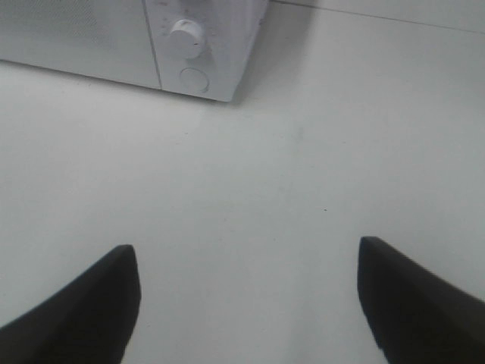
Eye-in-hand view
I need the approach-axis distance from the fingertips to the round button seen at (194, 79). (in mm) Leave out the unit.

355

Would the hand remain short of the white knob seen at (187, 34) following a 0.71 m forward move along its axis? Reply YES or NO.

NO

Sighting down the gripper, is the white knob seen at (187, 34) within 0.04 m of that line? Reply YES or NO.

NO

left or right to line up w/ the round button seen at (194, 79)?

left

